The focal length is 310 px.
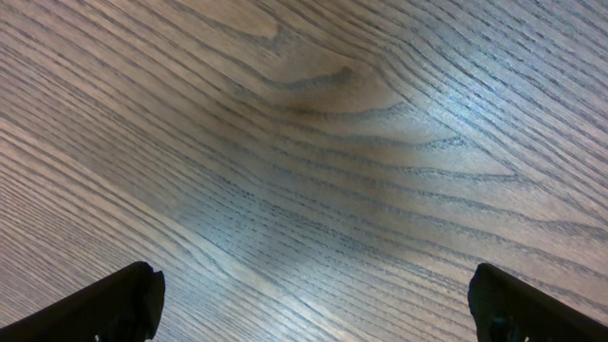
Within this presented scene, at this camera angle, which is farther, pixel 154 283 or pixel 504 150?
pixel 504 150

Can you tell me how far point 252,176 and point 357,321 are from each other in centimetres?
10.4

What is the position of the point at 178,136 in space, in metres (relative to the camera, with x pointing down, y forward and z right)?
(-0.018, 0.159, -0.066)

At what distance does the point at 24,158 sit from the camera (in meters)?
0.176

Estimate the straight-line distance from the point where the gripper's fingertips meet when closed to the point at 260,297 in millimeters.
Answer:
99

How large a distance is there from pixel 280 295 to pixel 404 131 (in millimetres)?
115

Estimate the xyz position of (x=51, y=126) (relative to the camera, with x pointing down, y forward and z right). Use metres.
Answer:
(-0.025, 0.167, -0.139)

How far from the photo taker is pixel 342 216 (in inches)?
6.31

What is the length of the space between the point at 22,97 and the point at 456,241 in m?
0.242

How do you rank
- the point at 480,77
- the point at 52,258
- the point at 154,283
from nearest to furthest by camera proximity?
the point at 154,283
the point at 480,77
the point at 52,258

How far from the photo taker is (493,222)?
0.497 feet

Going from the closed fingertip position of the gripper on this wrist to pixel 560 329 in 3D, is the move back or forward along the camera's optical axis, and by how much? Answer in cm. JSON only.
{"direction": "back", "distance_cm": 3.4}

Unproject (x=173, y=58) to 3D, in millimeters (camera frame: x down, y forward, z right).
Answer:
(-54, 147, -63)

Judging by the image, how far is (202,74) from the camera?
148mm

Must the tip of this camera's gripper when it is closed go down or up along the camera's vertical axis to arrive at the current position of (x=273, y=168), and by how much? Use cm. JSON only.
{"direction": "up", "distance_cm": 3.5}

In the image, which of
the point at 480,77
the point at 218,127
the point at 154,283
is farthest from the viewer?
the point at 218,127

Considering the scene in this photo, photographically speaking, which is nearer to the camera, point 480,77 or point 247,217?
point 480,77

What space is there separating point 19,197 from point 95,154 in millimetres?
65

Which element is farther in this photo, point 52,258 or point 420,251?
point 52,258

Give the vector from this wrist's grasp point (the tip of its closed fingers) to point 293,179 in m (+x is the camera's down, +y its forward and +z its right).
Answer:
(-0.030, 0.062, -0.005)

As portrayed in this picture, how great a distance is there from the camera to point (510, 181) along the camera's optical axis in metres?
0.145

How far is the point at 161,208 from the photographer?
0.569 ft

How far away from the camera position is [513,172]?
143 millimetres

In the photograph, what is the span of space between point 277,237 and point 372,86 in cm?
9.2

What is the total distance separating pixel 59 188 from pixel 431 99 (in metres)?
0.209

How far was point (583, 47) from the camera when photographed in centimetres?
12.6

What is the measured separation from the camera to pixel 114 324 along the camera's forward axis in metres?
0.076
